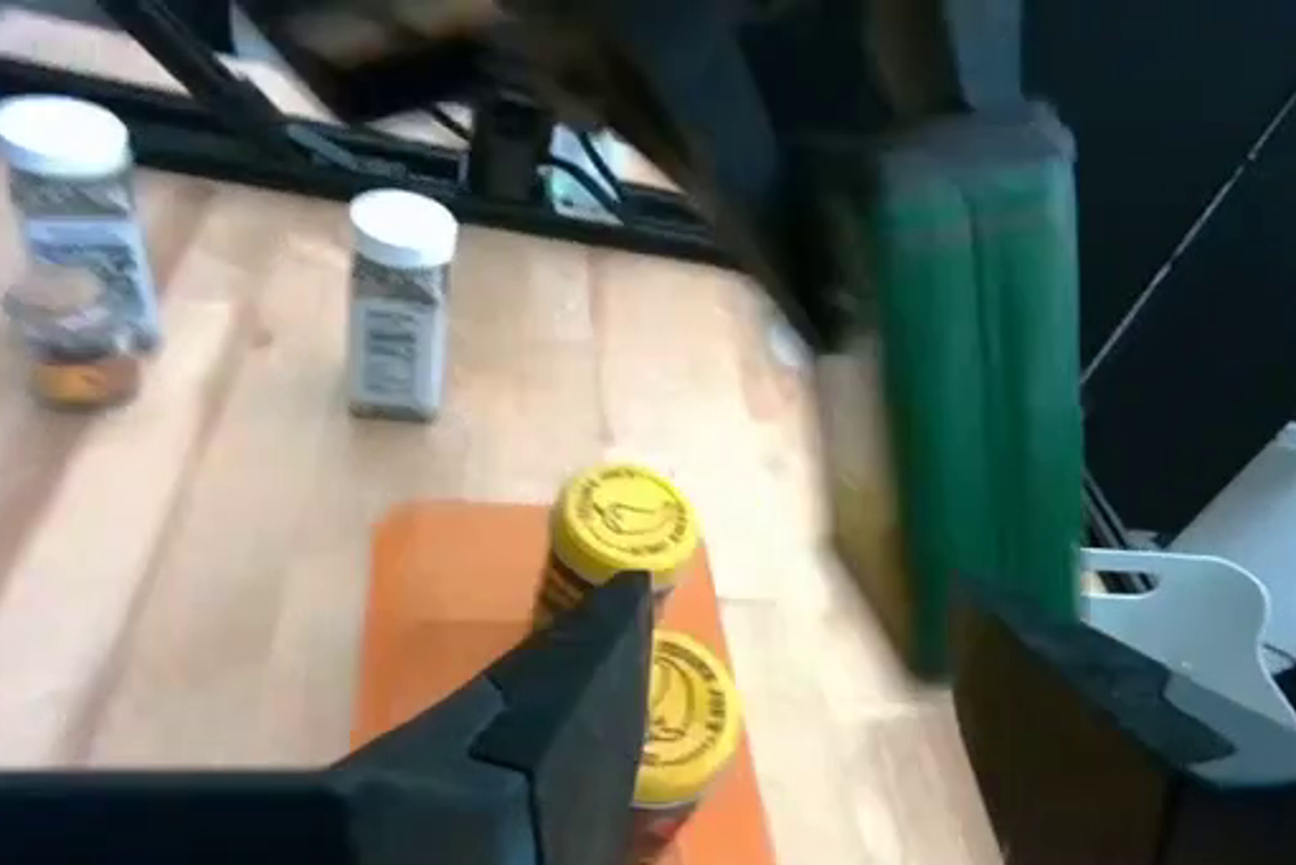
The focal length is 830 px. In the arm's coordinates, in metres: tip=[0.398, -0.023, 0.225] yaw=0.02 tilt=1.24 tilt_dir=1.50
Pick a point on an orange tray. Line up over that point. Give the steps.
Orange tray: pixel (457, 554)
Going straight down, the gripper lands: below the picture
Error right in the picture ≈ -0.073 m
Error up in the picture ≈ 0.140 m
Picture right, in the arm's axes = (cos(yaw), sin(yaw)) = (cos(0.02), sin(0.02)) = (1.000, 0.020)
Picture up, in the arm's axes = (-sin(yaw), cos(yaw)) = (-0.020, 1.000)
Move = error right · picture right + error up · picture up = -0.073 · (1.000, 0.020) + 0.140 · (-0.020, 1.000) = (-0.076, 0.139) m
Goal = tip + move = (0.398, -0.023) + (-0.076, 0.139) = (0.322, 0.116) m
Length of the move = √((-0.076)² + 0.139²) = 0.158 m
Lined up already (within 0.02 m)? 0.158 ≥ 0.02, so no
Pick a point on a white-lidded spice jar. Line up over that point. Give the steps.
White-lidded spice jar: pixel (401, 224)
Going straight down, the gripper lands: below the picture
Error right in the picture ≈ -0.132 m
Error up in the picture ≈ 0.274 m
Picture right, in the arm's axes = (cos(yaw), sin(yaw)) = (cos(0.02), sin(0.02)) = (1.000, 0.020)
Picture up, in the arm's axes = (-sin(yaw), cos(yaw)) = (-0.020, 1.000)
Move = error right · picture right + error up · picture up = -0.132 · (1.000, 0.020) + 0.274 · (-0.020, 1.000) = (-0.137, 0.271) m
Goal = tip + move = (0.398, -0.023) + (-0.137, 0.271) = (0.261, 0.248) m
Length of the move = √((-0.137)² + 0.271²) = 0.304 m
Lined up already (within 0.02 m)? 0.304 ≥ 0.02, so no
